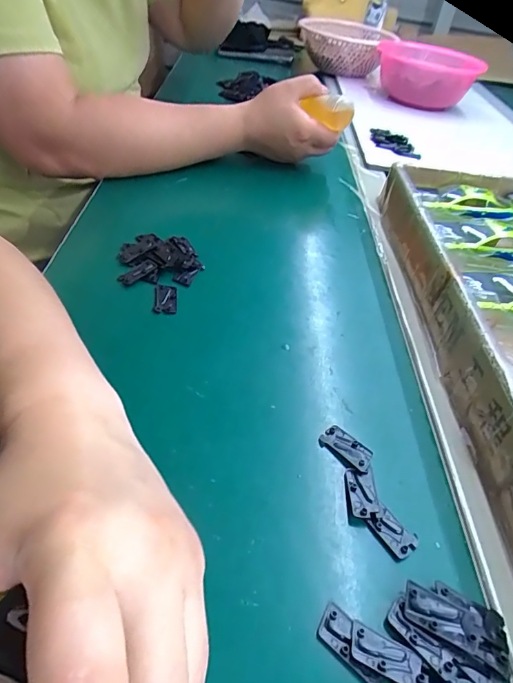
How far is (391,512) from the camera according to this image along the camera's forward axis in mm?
252

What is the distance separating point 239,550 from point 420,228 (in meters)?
0.32

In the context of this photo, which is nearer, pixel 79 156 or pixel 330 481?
pixel 330 481

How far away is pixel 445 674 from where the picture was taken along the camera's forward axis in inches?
7.74

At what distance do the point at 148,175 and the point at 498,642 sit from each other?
0.51m

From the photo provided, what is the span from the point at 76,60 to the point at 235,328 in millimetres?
378

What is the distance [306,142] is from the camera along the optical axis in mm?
539

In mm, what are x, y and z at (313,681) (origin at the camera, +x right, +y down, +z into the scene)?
(24, 146, 195)

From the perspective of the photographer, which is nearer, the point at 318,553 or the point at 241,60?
the point at 318,553

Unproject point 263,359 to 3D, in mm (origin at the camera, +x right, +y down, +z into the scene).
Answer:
(5, 13, 334)

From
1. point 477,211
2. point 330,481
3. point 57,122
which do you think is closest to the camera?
point 330,481

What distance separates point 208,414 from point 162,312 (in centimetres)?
10.3

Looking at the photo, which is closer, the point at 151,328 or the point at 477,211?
the point at 151,328

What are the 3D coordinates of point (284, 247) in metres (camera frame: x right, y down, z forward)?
(0.030, -0.100, 0.482)

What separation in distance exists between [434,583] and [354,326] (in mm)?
197

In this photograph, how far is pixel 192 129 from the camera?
1.824ft

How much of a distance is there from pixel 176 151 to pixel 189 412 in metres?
0.36

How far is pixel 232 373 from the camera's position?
0.32m

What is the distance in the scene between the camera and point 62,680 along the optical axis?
3.64 inches

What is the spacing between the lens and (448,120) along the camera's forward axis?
79.6cm

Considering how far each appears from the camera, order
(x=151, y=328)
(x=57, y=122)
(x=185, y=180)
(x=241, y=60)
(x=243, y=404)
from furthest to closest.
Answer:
(x=241, y=60)
(x=185, y=180)
(x=57, y=122)
(x=151, y=328)
(x=243, y=404)

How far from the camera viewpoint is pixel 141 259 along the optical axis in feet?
1.30

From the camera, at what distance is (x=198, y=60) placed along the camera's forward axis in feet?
2.92
